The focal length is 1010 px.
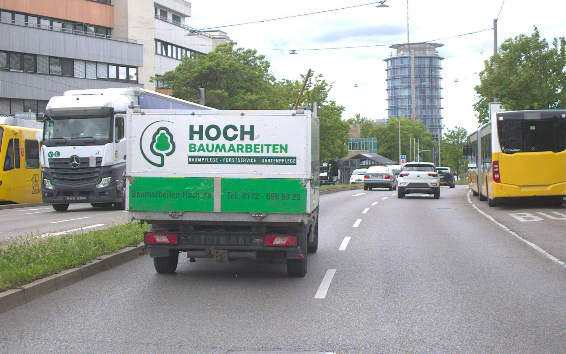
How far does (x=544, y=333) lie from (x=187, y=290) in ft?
14.3

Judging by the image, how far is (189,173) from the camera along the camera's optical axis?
37.0ft

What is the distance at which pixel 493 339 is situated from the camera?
29.2ft

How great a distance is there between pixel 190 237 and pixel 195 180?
875 millimetres

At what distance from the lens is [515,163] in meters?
31.3

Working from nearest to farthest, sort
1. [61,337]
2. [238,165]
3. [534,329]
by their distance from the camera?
1. [61,337]
2. [534,329]
3. [238,165]

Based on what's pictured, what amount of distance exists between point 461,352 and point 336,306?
246cm

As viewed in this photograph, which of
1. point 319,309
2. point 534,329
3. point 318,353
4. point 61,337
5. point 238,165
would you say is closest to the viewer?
point 318,353

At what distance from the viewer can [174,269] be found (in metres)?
13.0

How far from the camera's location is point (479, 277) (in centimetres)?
1359

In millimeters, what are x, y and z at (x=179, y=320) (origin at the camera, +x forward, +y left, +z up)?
(9643, 969, -1394)

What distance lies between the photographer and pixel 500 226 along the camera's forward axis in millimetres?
23983

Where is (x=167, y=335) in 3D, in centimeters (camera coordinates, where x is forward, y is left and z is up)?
(878, 99, -140)

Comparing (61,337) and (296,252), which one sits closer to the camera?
(61,337)

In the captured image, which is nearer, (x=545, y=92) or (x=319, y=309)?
(x=319, y=309)

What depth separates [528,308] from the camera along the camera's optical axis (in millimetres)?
10844

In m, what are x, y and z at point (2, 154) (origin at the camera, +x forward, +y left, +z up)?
(40.67, 11.22, 0.74)

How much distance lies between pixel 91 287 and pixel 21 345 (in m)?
3.59

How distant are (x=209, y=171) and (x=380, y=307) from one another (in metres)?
2.40

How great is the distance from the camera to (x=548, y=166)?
102 feet

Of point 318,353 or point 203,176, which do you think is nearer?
point 318,353

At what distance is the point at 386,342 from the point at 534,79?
134ft

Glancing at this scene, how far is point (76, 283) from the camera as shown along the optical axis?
11.9 m
